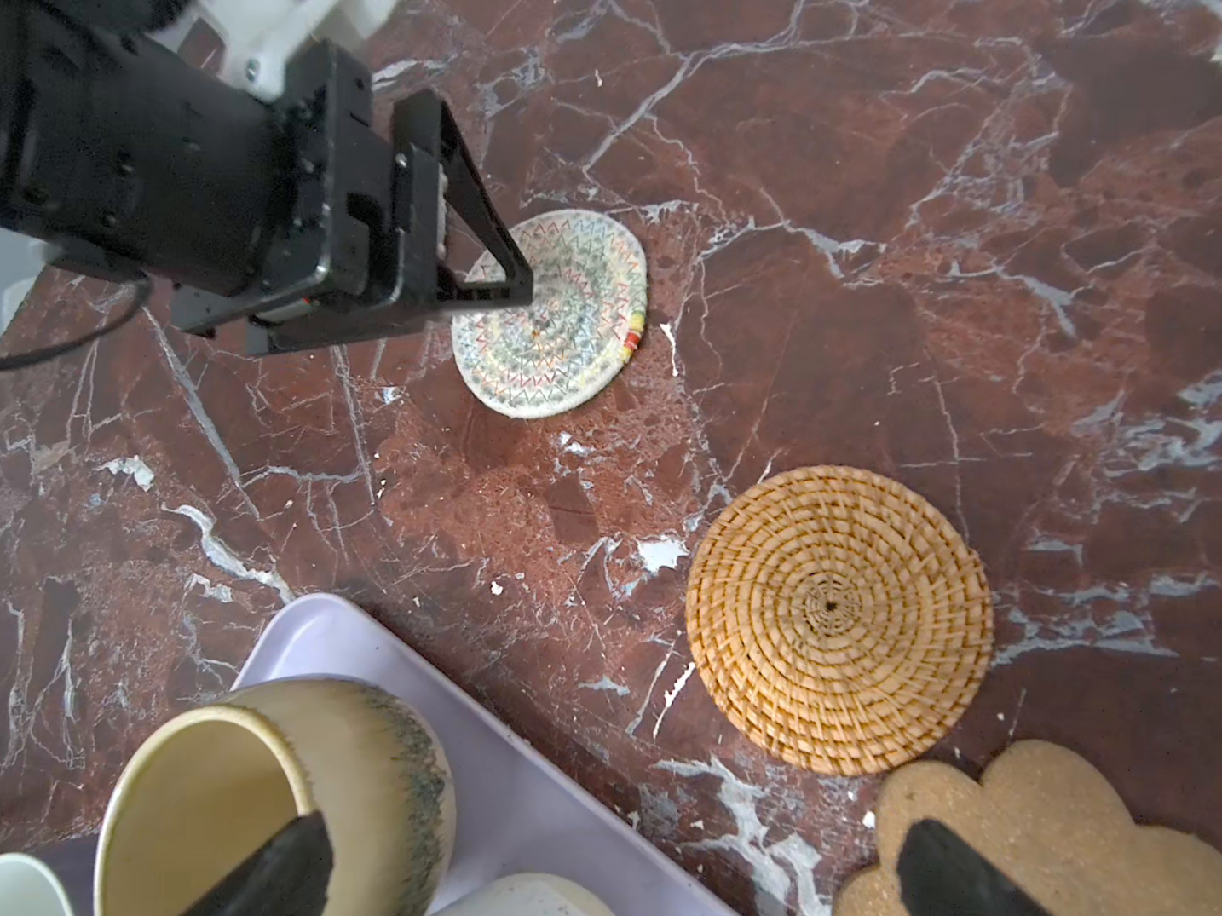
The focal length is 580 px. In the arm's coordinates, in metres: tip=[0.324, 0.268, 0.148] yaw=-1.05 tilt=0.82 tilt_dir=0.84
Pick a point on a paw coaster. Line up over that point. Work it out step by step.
Paw coaster: pixel (1067, 884)
Where the gripper would land: (715, 763)
Offset right in the picture ≈ 0.108 m
Offset up in the picture ≈ -0.031 m
Picture right, in the arm's axes = (cos(yaw), sin(yaw)) = (cos(-1.05), sin(-1.05)) = (0.498, -0.867)
Picture up, in the arm's axes = (-sin(yaw), cos(yaw)) = (0.867, 0.498)
Move = offset right × picture right + offset up × picture up = 0.108 × (0.498, -0.867) + (-0.031) × (0.867, 0.498) = (0.027, -0.109) m
Target = tip + move = (0.324, 0.268) + (0.027, -0.109) = (0.351, 0.159) m
Distance to move = √(0.027² + (-0.109)²) = 0.112 m
Already lined up (within 0.02 m)? 0.112 ≥ 0.02, so no
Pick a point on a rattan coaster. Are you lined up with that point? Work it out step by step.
Rattan coaster: pixel (837, 620)
Where the gripper would land: (715, 763)
Offset right in the picture ≈ 0.048 m
Offset up in the picture ≈ 0.048 m
Picture right, in the arm's axes = (cos(yaw), sin(yaw)) = (cos(-1.05), sin(-1.05)) = (0.498, -0.867)
Picture up, in the arm's axes = (-sin(yaw), cos(yaw)) = (0.867, 0.498)
Move = offset right × picture right + offset up × picture up = 0.048 × (0.498, -0.867) + 0.048 × (0.867, 0.498) = (0.066, -0.018) m
Target = tip + move = (0.324, 0.268) + (0.066, -0.018) = (0.390, 0.250) m
Distance to move = √(0.066² + (-0.018)²) = 0.068 m
Lined up (within 0.02 m)? 0.068 ≥ 0.02, so no
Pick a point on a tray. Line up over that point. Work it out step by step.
Tray: pixel (562, 797)
Where the gripper would land: (715, 763)
Offset right in the picture ≈ -0.062 m
Offset up in the picture ≈ -0.013 m
Picture right, in the arm's axes = (cos(yaw), sin(yaw)) = (cos(-1.05), sin(-1.05)) = (0.498, -0.867)
Picture up, in the arm's axes = (-sin(yaw), cos(yaw)) = (0.867, 0.498)
Move = offset right × picture right + offset up × picture up = -0.062 × (0.498, -0.867) + (-0.013) × (0.867, 0.498) = (-0.042, 0.047) m
Target = tip + move = (0.324, 0.268) + (-0.042, 0.047) = (0.282, 0.315) m
Distance to move = √((-0.042)² + 0.047²) = 0.063 m
Already lined up (within 0.02 m)? 0.063 ≥ 0.02, so no
